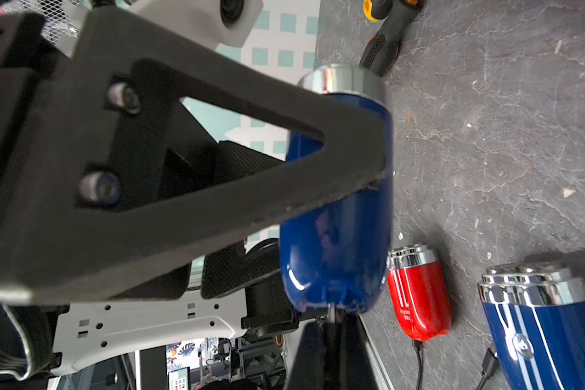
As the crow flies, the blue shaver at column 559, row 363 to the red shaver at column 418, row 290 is 10.8 cm.
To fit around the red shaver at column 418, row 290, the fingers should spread 4.6 cm.
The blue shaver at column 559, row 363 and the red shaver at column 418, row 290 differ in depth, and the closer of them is the blue shaver.
